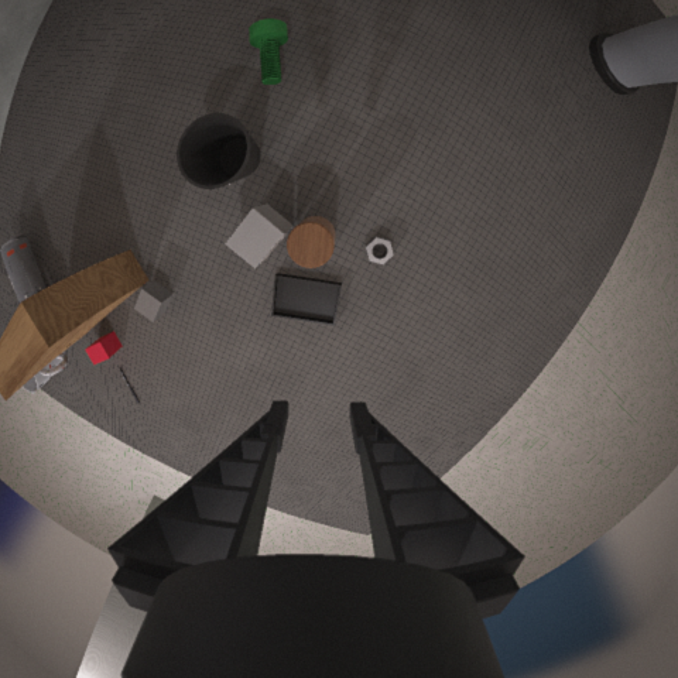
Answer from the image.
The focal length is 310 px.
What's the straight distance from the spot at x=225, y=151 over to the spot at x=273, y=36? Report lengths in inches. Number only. 5.3
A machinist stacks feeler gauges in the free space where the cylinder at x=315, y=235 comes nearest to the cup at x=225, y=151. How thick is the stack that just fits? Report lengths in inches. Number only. 2.6
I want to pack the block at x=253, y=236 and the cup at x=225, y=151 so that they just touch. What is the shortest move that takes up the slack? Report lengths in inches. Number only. 1.1
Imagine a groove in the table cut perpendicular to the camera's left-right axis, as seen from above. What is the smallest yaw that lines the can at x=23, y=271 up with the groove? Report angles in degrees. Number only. 15
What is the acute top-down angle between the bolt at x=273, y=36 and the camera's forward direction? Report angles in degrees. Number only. 4
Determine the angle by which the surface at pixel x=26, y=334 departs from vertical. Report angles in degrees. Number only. 90
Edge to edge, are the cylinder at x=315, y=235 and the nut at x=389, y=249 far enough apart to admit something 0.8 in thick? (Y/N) Y.
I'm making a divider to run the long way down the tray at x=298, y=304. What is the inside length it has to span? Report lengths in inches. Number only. 2.7
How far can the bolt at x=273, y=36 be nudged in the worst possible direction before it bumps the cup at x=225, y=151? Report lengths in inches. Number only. 2.1
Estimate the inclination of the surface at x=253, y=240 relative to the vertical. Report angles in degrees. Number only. 90
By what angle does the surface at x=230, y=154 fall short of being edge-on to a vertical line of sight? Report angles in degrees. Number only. 90
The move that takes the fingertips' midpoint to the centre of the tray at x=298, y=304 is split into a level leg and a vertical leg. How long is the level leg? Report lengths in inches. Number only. 1.2
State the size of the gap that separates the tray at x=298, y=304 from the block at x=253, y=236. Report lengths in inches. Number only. 0.9
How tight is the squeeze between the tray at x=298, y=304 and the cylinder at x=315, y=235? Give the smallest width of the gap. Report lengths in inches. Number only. 1.1
